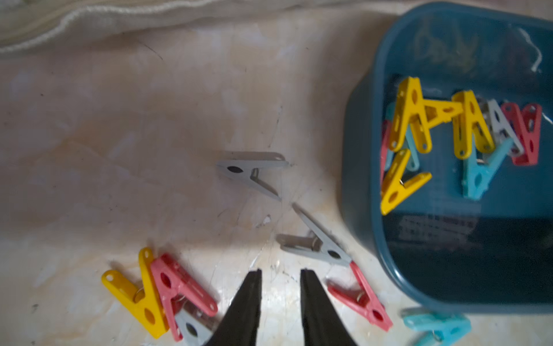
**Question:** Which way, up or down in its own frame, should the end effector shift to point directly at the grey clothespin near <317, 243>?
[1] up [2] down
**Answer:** [2]

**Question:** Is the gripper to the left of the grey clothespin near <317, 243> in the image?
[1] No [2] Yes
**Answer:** [2]

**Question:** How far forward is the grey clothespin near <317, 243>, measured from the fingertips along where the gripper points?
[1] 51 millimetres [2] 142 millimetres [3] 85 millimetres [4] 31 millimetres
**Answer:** [1]

